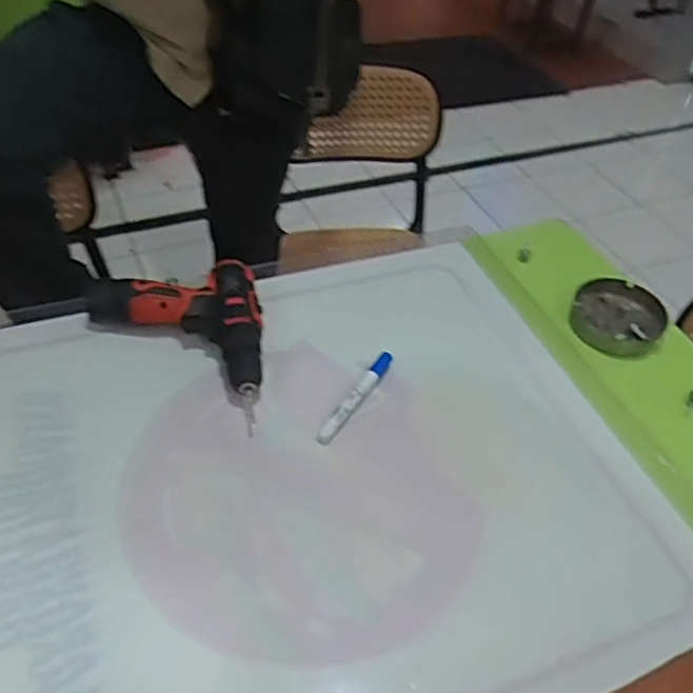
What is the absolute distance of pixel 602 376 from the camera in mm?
816

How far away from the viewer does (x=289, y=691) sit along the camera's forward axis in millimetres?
546

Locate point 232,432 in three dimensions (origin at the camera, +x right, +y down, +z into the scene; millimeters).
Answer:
(-120, 90, 705)

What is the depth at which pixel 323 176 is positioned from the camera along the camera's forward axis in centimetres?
219.0

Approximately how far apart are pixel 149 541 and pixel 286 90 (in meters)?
0.623

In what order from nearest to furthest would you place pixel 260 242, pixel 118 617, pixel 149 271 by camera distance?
pixel 118 617 → pixel 260 242 → pixel 149 271

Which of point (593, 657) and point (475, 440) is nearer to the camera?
point (593, 657)

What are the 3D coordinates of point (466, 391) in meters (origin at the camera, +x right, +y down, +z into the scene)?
(0.138, 0.052, 0.775)

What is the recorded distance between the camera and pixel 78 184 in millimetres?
1109

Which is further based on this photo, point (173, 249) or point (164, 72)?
point (173, 249)

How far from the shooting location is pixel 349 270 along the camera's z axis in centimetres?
89.8

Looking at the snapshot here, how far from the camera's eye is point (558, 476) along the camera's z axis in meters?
0.700

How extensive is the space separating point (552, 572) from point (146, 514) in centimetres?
38.8

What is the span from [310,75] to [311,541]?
641mm

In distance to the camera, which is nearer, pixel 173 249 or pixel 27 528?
pixel 27 528

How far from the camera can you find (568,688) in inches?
22.06

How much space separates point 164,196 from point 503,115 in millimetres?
1397

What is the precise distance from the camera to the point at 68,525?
62.7cm

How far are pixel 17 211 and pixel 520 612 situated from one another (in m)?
0.777

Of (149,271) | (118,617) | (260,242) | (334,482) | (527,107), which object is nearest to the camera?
(118,617)

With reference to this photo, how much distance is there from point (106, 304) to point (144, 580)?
0.323 metres

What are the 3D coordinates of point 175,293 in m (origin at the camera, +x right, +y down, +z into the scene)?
(-0.198, -0.062, 0.775)

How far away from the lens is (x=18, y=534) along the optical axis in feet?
2.027
